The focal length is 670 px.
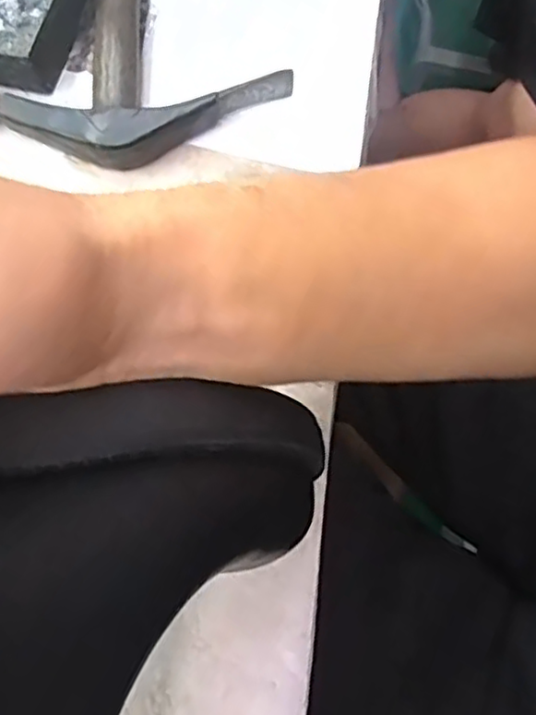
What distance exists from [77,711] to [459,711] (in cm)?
28.7

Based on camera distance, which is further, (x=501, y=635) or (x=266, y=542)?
(x=501, y=635)

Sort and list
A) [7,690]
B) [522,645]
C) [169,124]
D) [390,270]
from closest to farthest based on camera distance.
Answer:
[7,690] → [390,270] → [169,124] → [522,645]

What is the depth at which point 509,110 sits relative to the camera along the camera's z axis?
27.99 inches

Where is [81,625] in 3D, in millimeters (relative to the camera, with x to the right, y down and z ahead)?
(-47, 66, 179)

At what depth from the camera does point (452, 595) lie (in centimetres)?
42.4

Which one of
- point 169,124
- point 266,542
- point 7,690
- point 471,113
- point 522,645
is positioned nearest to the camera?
point 7,690

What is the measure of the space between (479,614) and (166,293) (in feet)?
1.084

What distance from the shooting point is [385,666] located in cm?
40.2

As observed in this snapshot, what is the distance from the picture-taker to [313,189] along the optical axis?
202 millimetres

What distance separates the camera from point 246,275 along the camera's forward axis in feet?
0.607

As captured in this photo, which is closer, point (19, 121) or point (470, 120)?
point (19, 121)

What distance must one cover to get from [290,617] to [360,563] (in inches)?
4.95

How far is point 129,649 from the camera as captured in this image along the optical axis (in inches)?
7.40

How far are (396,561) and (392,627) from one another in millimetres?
37

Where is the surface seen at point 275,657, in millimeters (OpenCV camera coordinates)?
(3, 124, 304)

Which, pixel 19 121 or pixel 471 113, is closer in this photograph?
pixel 19 121

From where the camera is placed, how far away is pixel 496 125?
73.0 cm

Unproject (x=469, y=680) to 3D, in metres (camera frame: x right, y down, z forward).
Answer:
(0.110, 0.173, 0.400)

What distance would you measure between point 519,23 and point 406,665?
2.170ft

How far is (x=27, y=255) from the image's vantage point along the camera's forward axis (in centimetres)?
13.3

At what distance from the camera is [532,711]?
1.295 feet
